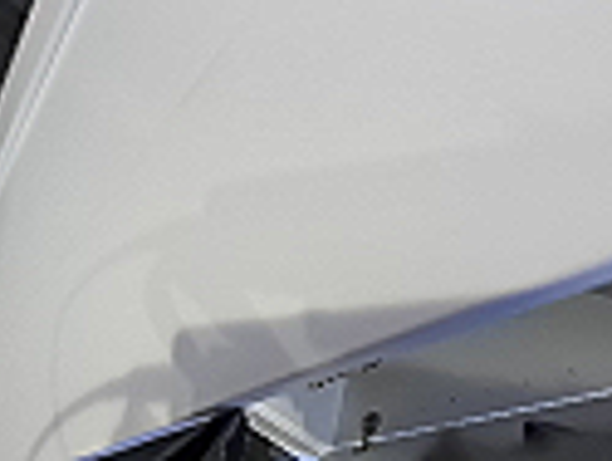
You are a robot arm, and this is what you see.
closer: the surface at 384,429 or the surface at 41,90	the surface at 41,90
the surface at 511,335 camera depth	29 inches
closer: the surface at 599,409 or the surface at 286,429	the surface at 599,409
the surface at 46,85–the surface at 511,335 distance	30 inches
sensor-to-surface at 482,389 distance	28 inches
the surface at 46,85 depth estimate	17 inches
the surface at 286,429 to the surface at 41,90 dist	28 inches
